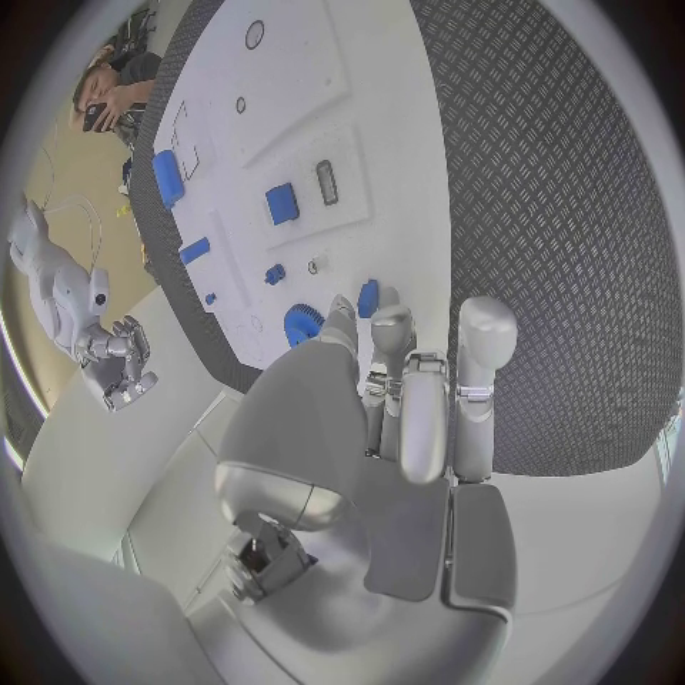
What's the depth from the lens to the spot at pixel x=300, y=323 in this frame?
0.197 metres
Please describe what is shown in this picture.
A wide-angle view shows a grey and silver robotic hand reaching over a white surface with blue pieces and outlined shapes, with a dark textured mat beneath, another robotic hand at the left, and a person holding up a phone in the background.
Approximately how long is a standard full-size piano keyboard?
About 1.2 metres
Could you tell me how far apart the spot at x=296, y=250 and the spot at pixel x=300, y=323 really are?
0.060 metres
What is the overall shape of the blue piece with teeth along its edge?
The toothed blue piece is round, like a gear wheel.
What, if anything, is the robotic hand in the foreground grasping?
The robotic hand does not appear to be grasping anything, although its fingers are close to some blue pieces.
